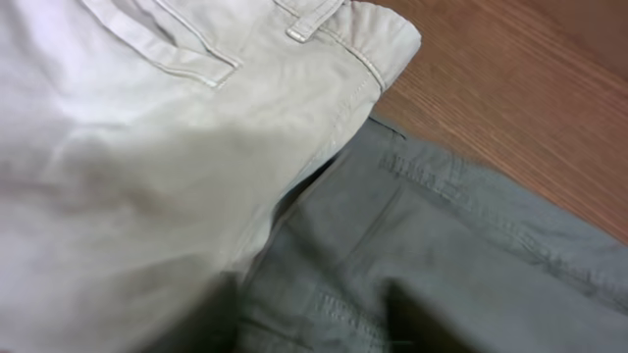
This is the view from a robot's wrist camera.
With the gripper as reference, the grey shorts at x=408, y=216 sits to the right.
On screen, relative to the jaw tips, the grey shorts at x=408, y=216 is higher.
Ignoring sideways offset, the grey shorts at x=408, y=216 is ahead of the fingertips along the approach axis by 122 millimeters.
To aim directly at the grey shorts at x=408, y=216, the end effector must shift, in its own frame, down.
